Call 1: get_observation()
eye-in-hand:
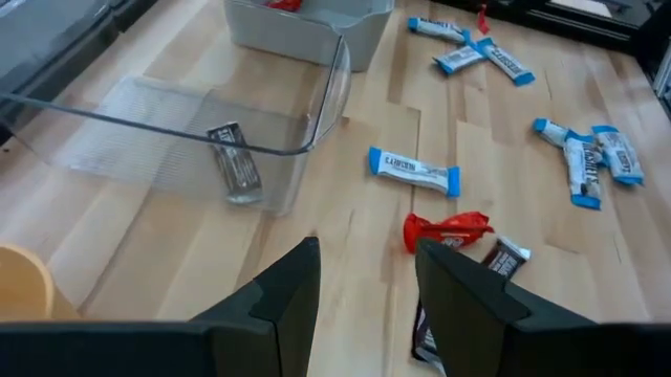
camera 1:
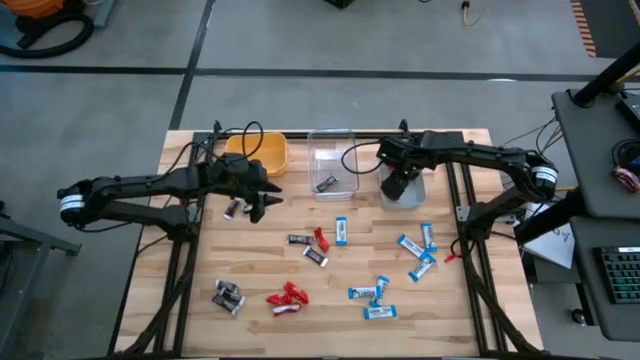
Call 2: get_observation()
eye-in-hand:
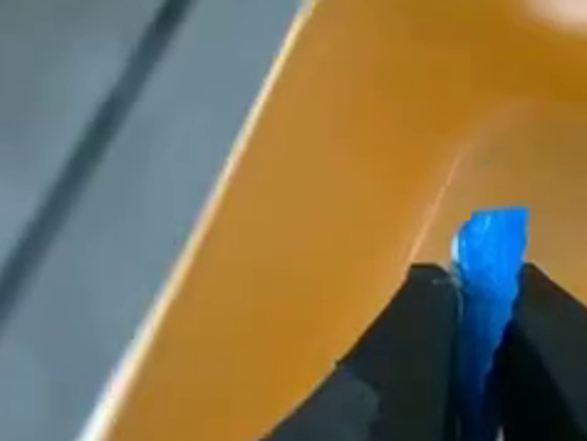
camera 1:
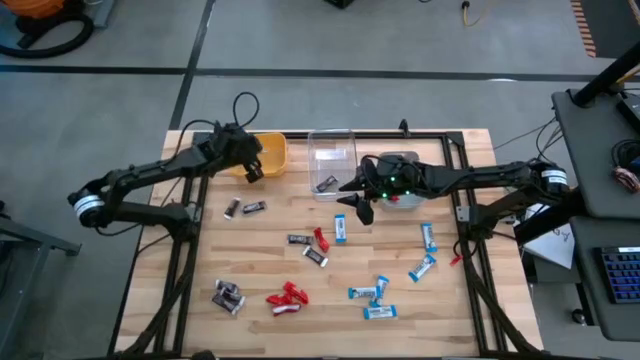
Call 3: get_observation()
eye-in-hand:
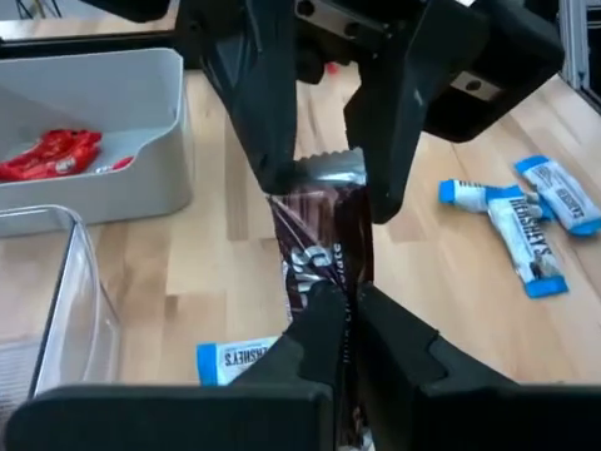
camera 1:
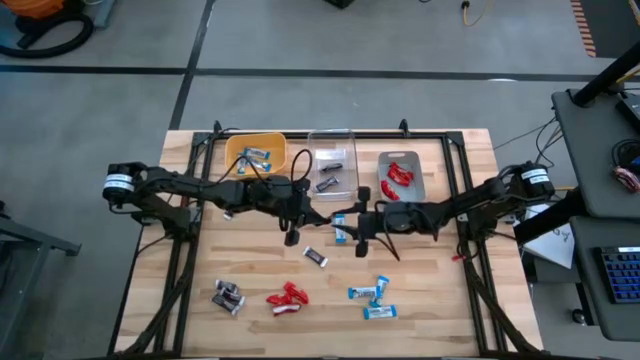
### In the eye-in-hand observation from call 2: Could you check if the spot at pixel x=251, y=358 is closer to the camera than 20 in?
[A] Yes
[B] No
A

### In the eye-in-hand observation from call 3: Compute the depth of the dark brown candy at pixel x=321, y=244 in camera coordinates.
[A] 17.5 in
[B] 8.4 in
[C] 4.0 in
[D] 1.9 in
C

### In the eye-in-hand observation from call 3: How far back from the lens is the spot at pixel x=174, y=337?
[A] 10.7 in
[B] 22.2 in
A

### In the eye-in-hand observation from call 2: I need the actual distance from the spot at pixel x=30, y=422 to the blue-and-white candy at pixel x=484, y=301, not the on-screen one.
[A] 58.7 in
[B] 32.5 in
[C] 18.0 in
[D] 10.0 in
A

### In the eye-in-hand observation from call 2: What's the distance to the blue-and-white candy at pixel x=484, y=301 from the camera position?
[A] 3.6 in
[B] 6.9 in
A

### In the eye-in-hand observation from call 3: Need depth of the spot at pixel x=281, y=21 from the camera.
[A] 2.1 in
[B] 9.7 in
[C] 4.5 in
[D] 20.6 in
C

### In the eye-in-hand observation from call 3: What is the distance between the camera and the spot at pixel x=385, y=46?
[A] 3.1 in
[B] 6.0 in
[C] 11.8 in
B

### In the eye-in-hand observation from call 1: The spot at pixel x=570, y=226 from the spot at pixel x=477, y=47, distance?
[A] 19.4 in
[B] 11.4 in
B

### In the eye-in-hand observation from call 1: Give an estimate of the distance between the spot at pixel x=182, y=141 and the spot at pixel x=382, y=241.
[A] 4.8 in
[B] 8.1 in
B

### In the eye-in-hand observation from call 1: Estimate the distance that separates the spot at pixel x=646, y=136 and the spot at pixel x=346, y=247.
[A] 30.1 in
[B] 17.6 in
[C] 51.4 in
B

